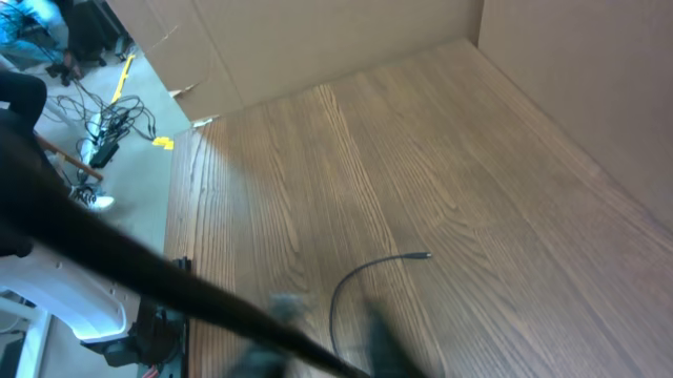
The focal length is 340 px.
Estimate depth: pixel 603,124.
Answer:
about 55.2 cm
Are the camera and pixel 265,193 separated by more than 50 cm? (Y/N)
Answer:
Y
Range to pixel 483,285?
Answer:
about 50.3 cm
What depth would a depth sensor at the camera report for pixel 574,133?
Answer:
about 61.9 cm
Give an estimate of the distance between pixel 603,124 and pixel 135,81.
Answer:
about 334.7 cm
